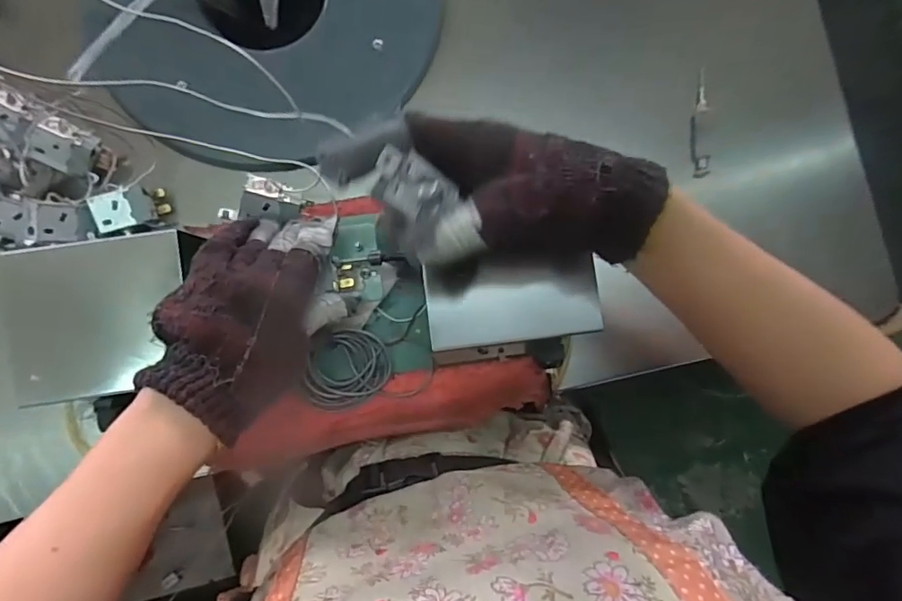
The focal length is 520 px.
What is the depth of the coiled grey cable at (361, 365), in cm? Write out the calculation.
Opposite edges: (306, 370), (392, 370)
True size ≈ 7.4 cm
Apparent size = 392 − 306 = 86 px
Distance = focal length × true size / apparent size = 520 × 7.4 / 86 = 44.7 cm
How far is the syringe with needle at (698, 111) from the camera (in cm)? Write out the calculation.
Opposite edges: (699, 69), (702, 177)
True size ≈ 9.9 cm
Apparent size = √((702 − 699)² + (177 − 69)²) = 108 px
Distance = focal length × true size / apparent size = 520 × 9.9 / 108 = 47.7 cm
